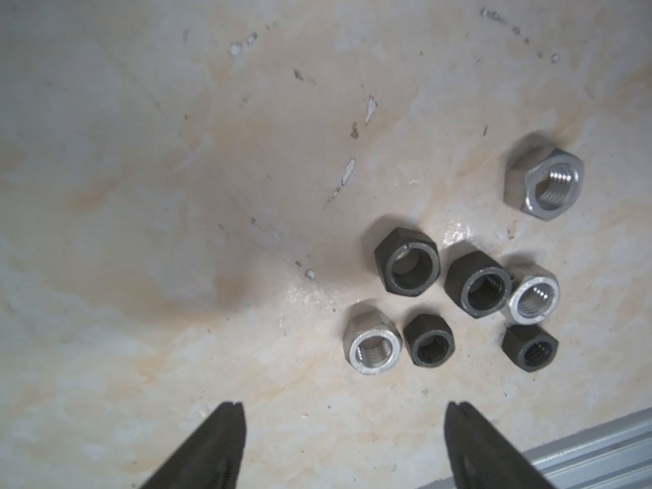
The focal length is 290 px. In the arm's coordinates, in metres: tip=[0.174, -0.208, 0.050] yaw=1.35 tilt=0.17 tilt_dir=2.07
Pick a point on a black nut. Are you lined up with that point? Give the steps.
Black nut: at (408, 259)
Where the gripper would land: (324, 330)
Offset right in the image ~ 0.034 m
Offset up in the image ~ 0.034 m
Image right, in the arm's axes = (cos(yaw), sin(yaw)) = (cos(1.35), sin(1.35)) = (0.219, 0.976)
Image up, in the arm's axes = (-sin(yaw), cos(yaw)) = (-0.976, 0.219)
Move = offset right * image right + offset up * image up = 0.034 * (0.219, 0.976) + 0.034 * (-0.976, 0.219) = (-0.026, 0.041) m
Goal = tip + move = (0.174, -0.208) + (-0.026, 0.041) = (0.148, -0.167) m
Length of the move = sqrt((-0.026)**2 + 0.041**2) = 0.049 m
Lined up (within 0.02 m)? 0.049 >= 0.02, so no
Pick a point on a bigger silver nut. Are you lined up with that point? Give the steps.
Bigger silver nut: at (559, 172)
Where the gripper would land: (324, 330)
Offset right in the image ~ 0.092 m
Offset up in the image ~ 0.067 m
Image right, in the arm's axes = (cos(yaw), sin(yaw)) = (cos(1.35), sin(1.35)) = (0.219, 0.976)
Image up, in the arm's axes = (-sin(yaw), cos(yaw)) = (-0.976, 0.219)
Move = offset right * image right + offset up * image up = 0.092 * (0.219, 0.976) + 0.067 * (-0.976, 0.219) = (-0.045, 0.104) m
Goal = tip + move = (0.174, -0.208) + (-0.045, 0.104) = (0.129, -0.104) m
Length of the move = sqrt((-0.045)**2 + 0.104**2) = 0.113 m
Lined up (within 0.02 m)? 0.113 >= 0.02, so no
